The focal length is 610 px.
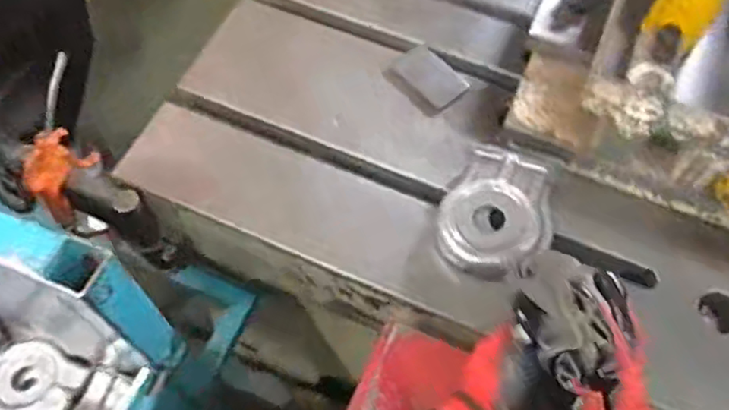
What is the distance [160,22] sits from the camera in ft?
6.81

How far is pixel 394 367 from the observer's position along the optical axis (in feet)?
1.79

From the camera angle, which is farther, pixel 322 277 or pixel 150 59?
pixel 150 59

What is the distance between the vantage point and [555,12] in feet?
2.21

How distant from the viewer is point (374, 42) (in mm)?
734

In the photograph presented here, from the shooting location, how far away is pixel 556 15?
676 millimetres

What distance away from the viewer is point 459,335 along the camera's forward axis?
1.906 feet

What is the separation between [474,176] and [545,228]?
88 mm

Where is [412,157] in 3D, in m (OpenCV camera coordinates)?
(0.053, -0.052, 0.670)

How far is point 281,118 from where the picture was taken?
666 mm

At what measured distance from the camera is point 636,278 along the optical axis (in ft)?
2.02

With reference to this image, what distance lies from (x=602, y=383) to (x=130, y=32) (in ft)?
6.70

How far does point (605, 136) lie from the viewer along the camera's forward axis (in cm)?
61.9

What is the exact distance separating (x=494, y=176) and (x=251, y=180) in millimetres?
249

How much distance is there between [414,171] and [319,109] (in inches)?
5.01

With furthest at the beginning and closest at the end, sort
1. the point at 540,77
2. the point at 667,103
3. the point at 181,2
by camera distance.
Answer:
the point at 181,2 > the point at 540,77 > the point at 667,103

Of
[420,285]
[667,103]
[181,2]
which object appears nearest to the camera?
[667,103]

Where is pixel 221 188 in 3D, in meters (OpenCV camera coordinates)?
(-0.150, -0.017, 0.634)

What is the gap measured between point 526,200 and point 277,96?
29.1cm

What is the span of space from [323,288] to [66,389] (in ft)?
1.09

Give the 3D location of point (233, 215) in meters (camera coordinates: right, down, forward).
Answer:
(-0.135, 0.011, 0.625)

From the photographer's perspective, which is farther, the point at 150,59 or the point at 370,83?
the point at 150,59

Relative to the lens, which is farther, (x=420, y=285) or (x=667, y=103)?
(x=420, y=285)
